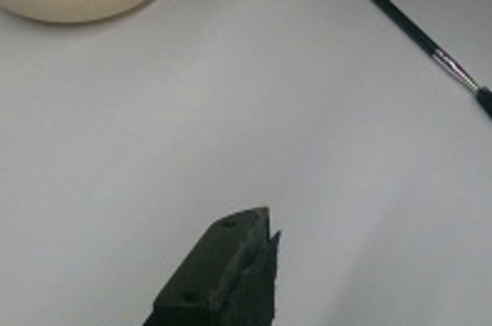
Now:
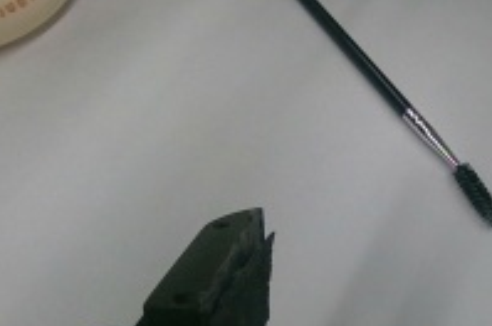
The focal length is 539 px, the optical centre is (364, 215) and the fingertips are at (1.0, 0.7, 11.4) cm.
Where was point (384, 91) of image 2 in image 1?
[416, 37]
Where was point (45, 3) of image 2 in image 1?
out of view
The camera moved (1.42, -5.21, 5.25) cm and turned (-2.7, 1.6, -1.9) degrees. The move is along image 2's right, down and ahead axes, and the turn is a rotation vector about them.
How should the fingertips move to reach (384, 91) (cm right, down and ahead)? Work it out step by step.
Match in image 1: (416, 37)
Lens distortion: small
Without the rotation = (416, 37) rotated by (2.7, -1.6, 1.9) degrees = (408, 10)
Disparity in y = 10 - 91 = -81 px
Pixels from centre = 10 - 215 = -205 px
Depth = (focal length * move down - pixels from centre * move ahead) / disparity = (539 * (-5.21) - (-205) * 5.25) / (-81) = (-2808.19 - (-1076.25)) / (-81) = -1731.94 / (-81) = 21.4 cm
Right of the camera = (x - centre x) * depth / focal length = (384 - 364) * 21.4 / 539 = 0.8 cm
Down from the camera = (y - centre y) * depth / focal length = (91 - 215) * 21.4 / 539 = -4.9 cm
From the fingertips = (right, down, depth) - fingertips = (0.8, -4.9, 21.4) - (1.0, 0.7, 11.4) = (-0.2, -5.6, 10.0) cm
Would closing now pinch that exact spot? no
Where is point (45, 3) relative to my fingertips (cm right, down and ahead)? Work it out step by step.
Match in image 1: out of view, so can't triangulate
Estimated depth ~ 20.0 cm
Right of the camera ~ -12.0 cm
Down from the camera ~ -8.0 cm
From the fingertips = (right, down, depth) - fingertips = (-12.0, -8.0, 20.0) - (1.0, 0.7, 11.4) = (-13.0, -8.7, 8.6) cm
Would closing now pinch that exact spot? no
